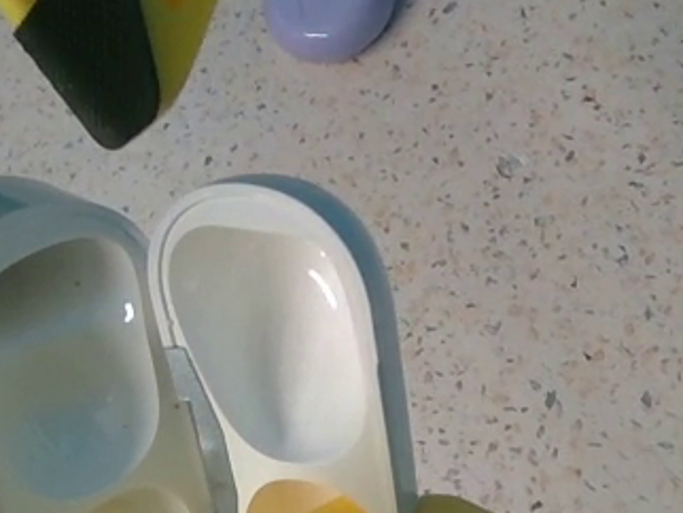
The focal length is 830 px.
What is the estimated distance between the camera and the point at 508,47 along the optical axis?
26.7cm

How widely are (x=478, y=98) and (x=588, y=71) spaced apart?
0.036 meters

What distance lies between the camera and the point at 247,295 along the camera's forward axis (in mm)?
91

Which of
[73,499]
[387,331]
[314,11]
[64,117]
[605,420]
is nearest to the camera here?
[387,331]

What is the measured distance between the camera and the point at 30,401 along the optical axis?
0.099 m

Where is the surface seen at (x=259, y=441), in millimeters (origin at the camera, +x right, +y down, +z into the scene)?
(-9, 21, 97)

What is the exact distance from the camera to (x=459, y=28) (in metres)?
0.278

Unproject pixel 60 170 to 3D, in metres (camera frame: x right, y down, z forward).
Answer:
(-0.116, -0.036, 0.350)

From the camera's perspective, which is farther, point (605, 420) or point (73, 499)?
point (605, 420)

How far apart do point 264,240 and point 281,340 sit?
0.040 feet

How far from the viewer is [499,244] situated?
0.827ft

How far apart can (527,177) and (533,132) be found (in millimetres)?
15

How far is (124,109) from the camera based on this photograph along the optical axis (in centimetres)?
9.2

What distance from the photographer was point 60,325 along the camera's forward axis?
0.099m

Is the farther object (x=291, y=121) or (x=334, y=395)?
(x=291, y=121)

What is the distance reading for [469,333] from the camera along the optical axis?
0.250m

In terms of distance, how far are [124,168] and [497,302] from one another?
0.165 meters

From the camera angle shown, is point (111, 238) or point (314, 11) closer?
point (111, 238)

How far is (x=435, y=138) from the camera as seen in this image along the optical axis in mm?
271

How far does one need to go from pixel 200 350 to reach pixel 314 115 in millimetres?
207

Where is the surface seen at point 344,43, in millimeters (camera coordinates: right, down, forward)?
(1, -73, 282)

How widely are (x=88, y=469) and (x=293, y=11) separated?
0.214m

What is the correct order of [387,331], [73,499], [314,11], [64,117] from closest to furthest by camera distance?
[387,331], [73,499], [314,11], [64,117]
